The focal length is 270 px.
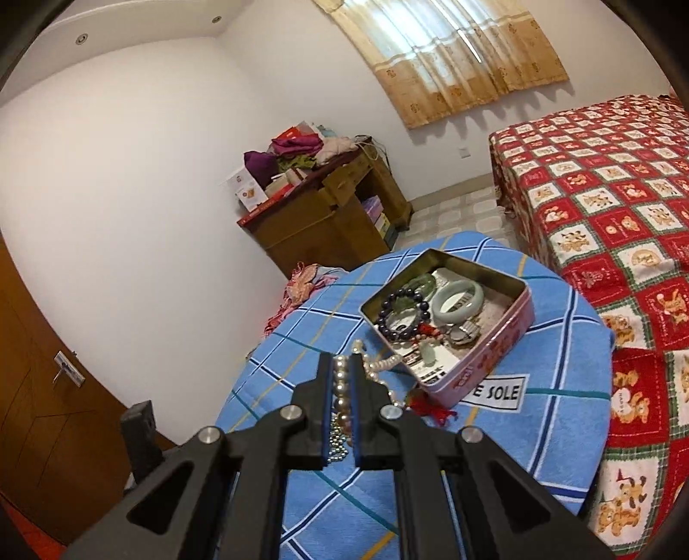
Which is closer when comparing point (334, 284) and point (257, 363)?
point (257, 363)

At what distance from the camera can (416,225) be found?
2.05 metres

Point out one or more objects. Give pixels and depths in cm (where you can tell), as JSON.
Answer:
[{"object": "tin", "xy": [508, 340], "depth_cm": 21.7}, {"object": "pearl necklace", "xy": [342, 388]}]

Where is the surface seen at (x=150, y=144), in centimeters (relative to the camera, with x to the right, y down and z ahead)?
(-106.7, -86.0, 104.5)

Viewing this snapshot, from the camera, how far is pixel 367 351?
14.62 inches

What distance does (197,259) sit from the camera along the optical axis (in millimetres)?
1253

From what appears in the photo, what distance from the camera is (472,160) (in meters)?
1.75

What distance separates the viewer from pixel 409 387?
0.918ft

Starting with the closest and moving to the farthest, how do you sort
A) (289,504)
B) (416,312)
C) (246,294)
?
(289,504) → (416,312) → (246,294)

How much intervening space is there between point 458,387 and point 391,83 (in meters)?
2.15

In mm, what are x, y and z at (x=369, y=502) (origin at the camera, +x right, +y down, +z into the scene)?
(30, 190, 185)

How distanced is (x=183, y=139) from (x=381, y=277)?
1.56 metres

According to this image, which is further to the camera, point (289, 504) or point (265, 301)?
point (265, 301)

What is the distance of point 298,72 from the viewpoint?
5.447 feet

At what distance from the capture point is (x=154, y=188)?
3.541ft

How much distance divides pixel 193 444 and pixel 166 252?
1359 mm

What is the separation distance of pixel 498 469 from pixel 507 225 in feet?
5.54

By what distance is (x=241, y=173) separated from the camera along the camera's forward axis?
1332 mm
